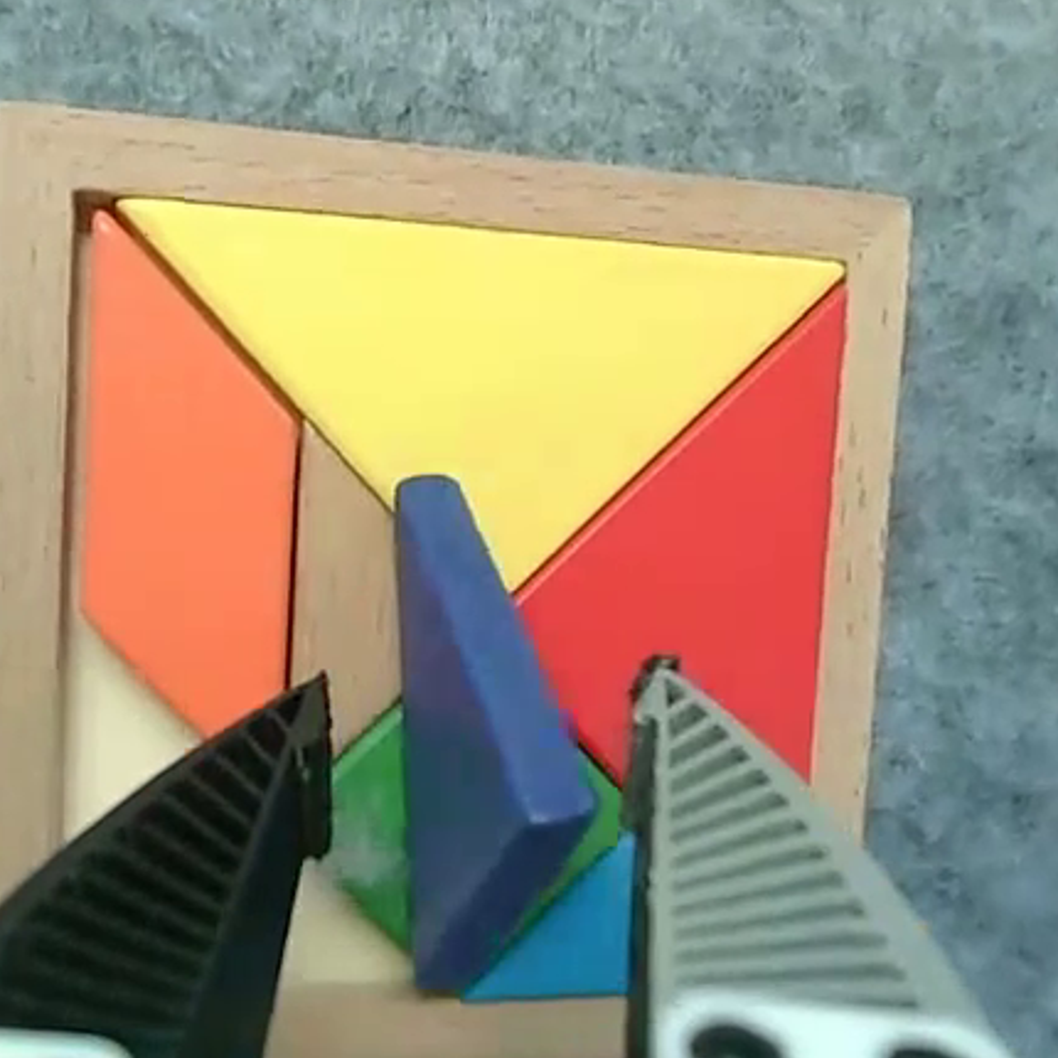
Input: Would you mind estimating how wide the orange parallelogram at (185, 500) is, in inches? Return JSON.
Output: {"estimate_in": 1.0}
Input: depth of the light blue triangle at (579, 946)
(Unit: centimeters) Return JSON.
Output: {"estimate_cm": 14.8}
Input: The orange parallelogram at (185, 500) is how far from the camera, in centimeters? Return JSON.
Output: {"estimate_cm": 13.5}
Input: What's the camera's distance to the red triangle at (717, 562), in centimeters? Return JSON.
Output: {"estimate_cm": 14.8}
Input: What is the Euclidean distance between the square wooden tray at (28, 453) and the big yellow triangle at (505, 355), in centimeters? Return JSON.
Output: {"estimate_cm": 6.0}
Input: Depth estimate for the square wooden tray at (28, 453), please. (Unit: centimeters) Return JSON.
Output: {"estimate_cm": 13.1}
